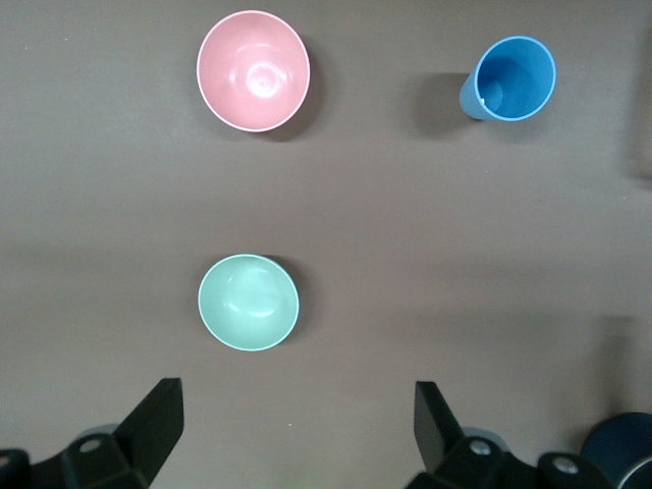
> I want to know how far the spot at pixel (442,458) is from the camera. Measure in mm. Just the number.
107
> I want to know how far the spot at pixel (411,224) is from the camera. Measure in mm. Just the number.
543
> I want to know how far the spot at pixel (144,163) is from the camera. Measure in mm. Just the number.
545
